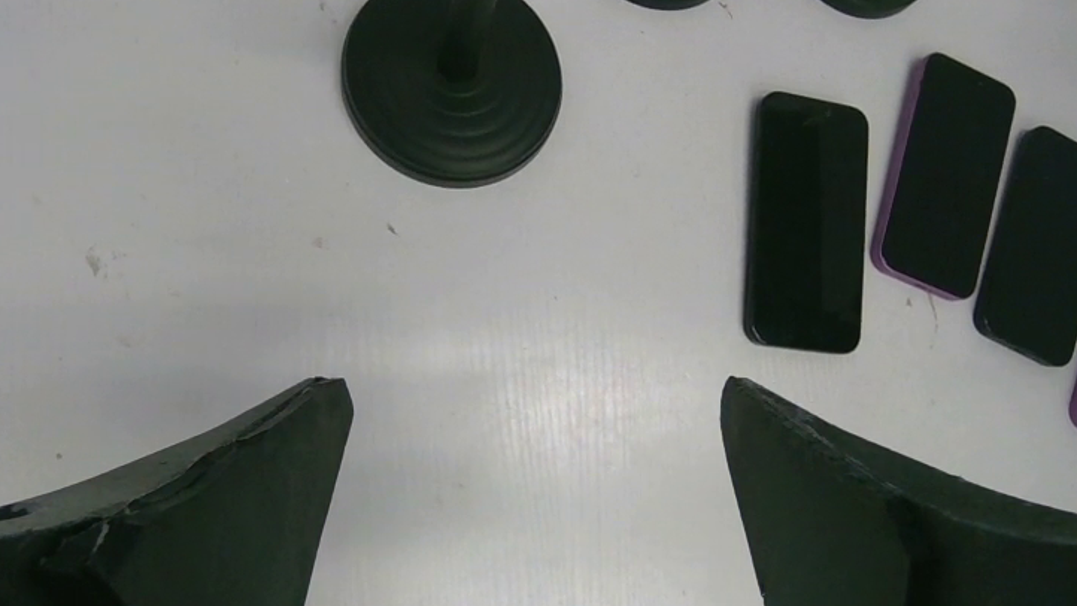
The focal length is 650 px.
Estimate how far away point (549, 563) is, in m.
0.322
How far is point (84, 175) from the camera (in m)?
0.296
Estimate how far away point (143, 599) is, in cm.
7.4
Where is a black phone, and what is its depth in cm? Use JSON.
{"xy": [1058, 193], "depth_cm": 41.4}
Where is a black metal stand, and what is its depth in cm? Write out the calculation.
Pixel: (452, 88)
Opposite edges: (354, 121), (548, 35)
Apparent size = sqrt((548 - 354)^2 + (121 - 35)^2) = 212 px
Physical size: about 11.2 cm
Depth = focal length * physical size / apparent size = 650 * 11.2 / 212 = 34.3 cm
